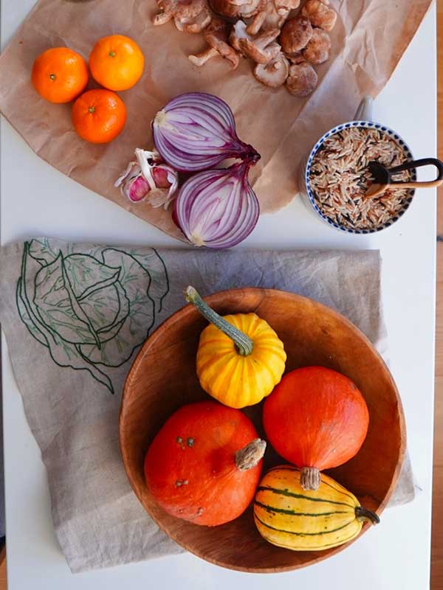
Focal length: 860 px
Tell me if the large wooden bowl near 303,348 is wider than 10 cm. yes
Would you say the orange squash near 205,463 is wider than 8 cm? yes
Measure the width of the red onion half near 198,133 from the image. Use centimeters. 9.2
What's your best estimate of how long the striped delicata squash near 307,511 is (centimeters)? 12.9
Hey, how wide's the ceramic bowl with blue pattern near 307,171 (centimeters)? 12.5
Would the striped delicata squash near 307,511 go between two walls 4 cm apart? no
